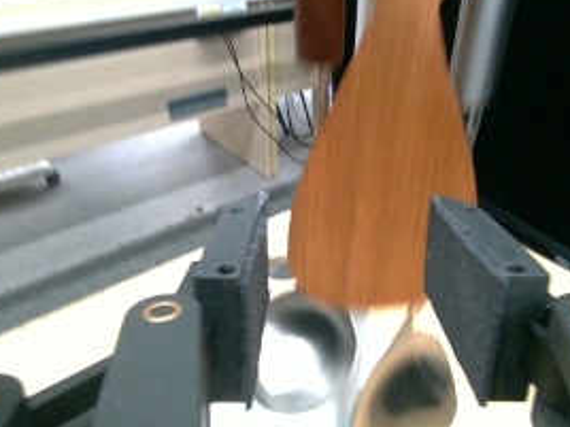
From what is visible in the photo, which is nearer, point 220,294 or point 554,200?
point 220,294

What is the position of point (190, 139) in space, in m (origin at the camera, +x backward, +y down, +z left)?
(-2.113, -0.339, 0.429)

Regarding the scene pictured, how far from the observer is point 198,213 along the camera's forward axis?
164.4 centimetres

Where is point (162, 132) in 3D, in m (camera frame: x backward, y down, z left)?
(-2.166, -0.377, 0.568)

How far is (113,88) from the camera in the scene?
1.341m

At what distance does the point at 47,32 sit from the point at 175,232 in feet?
2.286

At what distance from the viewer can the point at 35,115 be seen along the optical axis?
125.6 cm

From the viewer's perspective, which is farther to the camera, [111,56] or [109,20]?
[111,56]

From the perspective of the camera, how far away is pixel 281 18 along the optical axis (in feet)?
3.989

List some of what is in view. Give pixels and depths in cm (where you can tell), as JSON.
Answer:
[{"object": "wooden spatula", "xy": [381, 177]}, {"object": "ladle", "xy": [300, 353], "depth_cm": 25.0}]

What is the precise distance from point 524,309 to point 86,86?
1.404 meters

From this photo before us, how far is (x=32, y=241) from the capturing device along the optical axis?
1534 mm

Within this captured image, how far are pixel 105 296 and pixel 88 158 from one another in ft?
5.425

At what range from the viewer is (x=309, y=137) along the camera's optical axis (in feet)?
6.523

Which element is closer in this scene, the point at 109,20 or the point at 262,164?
the point at 109,20

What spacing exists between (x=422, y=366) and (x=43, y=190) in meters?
1.820

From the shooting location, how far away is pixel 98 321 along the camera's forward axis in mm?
467

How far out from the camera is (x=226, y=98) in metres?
1.574
